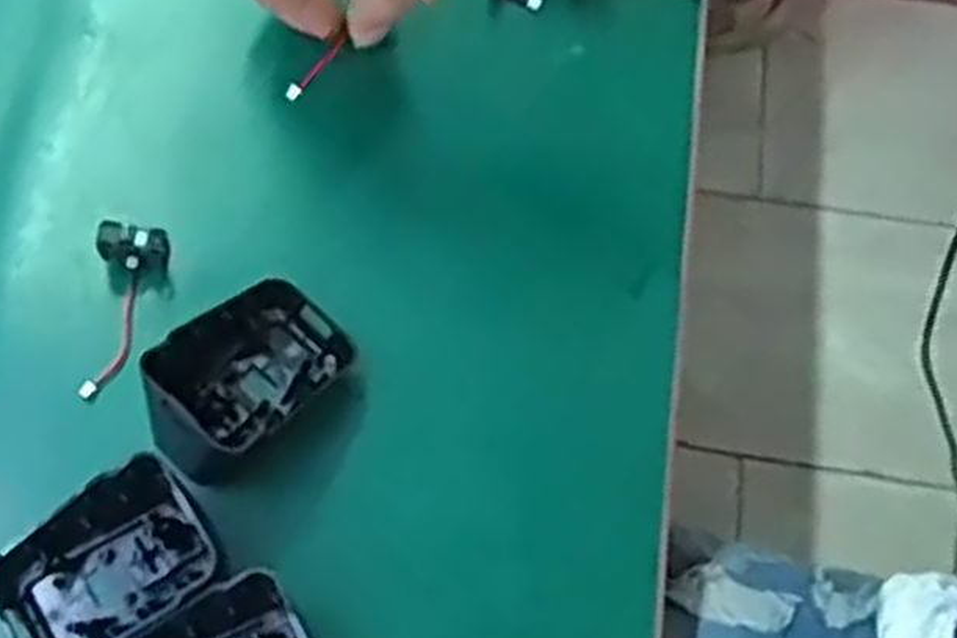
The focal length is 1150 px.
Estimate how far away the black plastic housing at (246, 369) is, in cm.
37.1
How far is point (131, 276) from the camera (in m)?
0.38
